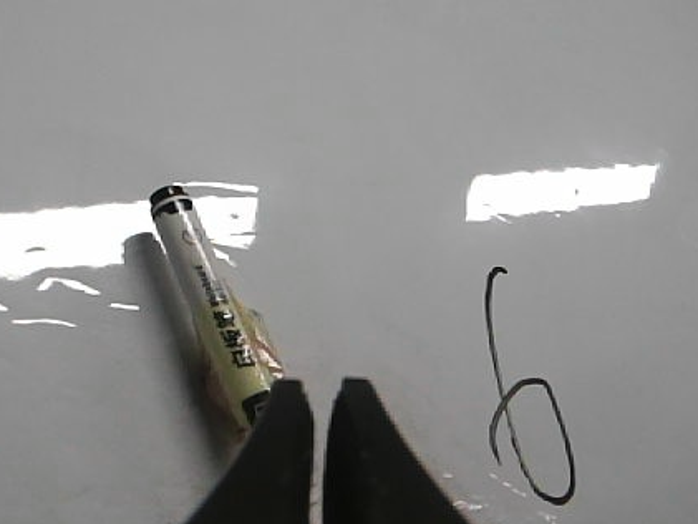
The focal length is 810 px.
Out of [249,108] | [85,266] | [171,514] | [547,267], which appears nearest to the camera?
[171,514]

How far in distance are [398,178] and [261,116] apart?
0.229ft

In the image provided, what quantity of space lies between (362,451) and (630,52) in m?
0.49

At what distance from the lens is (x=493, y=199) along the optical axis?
39.4 centimetres

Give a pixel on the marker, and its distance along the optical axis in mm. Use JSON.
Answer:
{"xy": [209, 314], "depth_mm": 268}

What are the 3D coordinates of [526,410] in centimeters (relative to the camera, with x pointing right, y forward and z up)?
(7.1, 33.5, -5.9)

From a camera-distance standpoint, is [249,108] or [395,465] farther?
[249,108]

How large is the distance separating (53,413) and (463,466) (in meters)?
0.15

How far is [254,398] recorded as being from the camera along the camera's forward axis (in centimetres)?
25.9

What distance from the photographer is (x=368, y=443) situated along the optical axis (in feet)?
0.31

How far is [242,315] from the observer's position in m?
0.27

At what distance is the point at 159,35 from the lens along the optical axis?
34.0 cm

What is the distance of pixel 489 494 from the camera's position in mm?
308

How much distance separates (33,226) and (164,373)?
0.221 feet

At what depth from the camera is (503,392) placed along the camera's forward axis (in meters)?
0.34

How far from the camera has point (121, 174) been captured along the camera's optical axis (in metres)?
0.30

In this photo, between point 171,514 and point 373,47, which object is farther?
point 373,47

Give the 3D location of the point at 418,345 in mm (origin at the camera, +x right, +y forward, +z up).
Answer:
(28, 332, -33)
